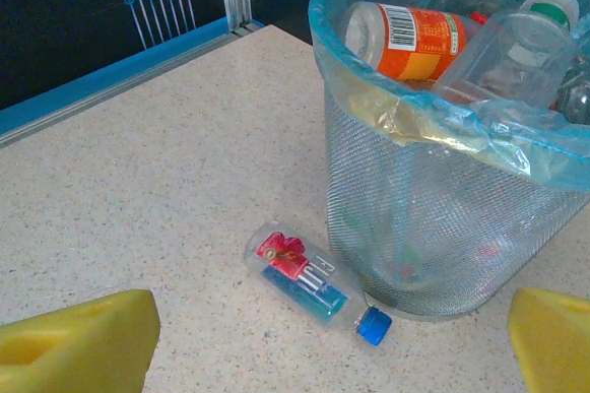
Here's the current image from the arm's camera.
Prompt: Estimate the blue cap at <376, 324>'s real width, not how big it looks in the image. (Unit: cm)
Response: 2.4 centimeters

Prompt: Give me a length estimate for the bottle at <297, 266>. (Unit: cm)
Response: 16.4 centimeters

Prompt: How far is the blue cap at <376, 324> from where the picture was taken? (Unit: cm)
Response: 36.7 centimeters

Prompt: How do the bottle at <297, 266> and the light-blue bag at <520, 139> compare, which is closer to the camera?
Response: the light-blue bag

Prompt: The bottle at <297, 266> width? (Unit: cm)
Response: 5.7 centimeters

Prompt: Determine the distance from the blue cap at <376, 324> to the light-blue bag at <520, 139>. (Unit: cm)
Response: 24.8 centimeters

